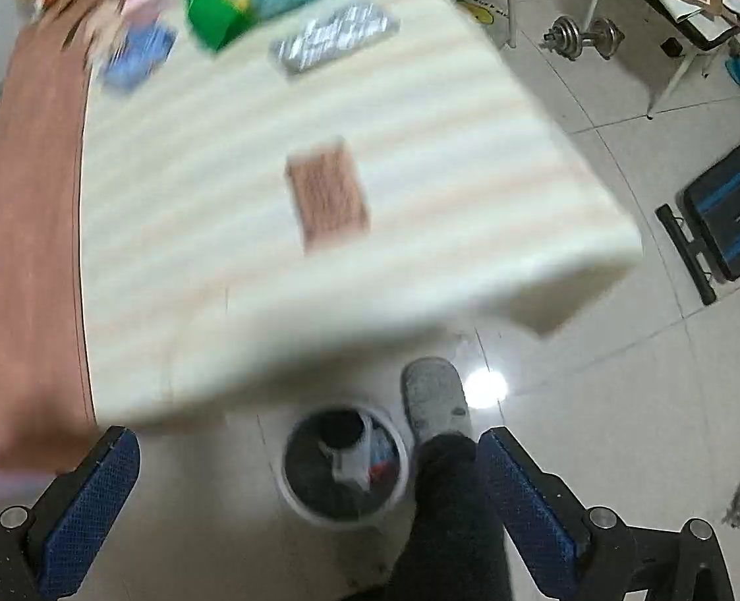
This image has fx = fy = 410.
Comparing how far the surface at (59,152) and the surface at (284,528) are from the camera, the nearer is the surface at (59,152).
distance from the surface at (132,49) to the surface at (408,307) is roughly forty-four centimetres
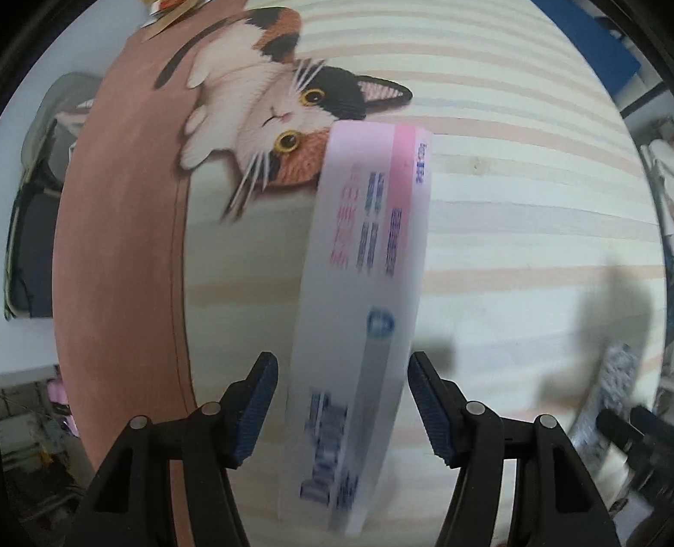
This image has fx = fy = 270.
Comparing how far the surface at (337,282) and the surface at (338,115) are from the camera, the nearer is the surface at (337,282).
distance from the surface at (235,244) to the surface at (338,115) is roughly eleven centimetres
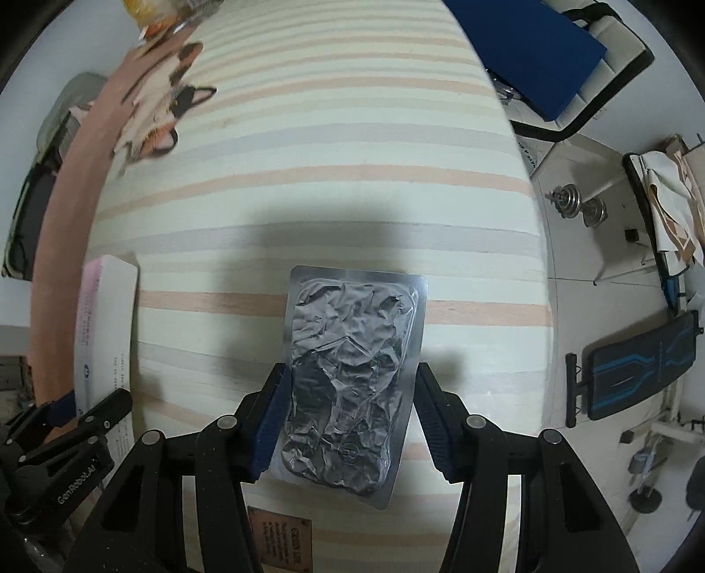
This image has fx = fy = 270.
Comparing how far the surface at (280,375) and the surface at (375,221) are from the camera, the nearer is the surface at (280,375).
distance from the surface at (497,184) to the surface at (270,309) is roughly sixteen centimetres
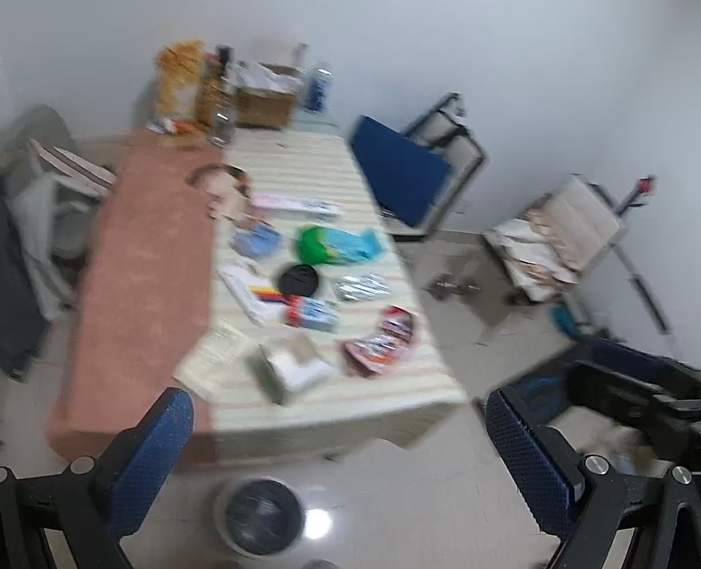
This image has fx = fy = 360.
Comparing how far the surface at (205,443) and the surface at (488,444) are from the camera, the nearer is the surface at (205,443).
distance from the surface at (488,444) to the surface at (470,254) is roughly one hundred twenty-one centimetres
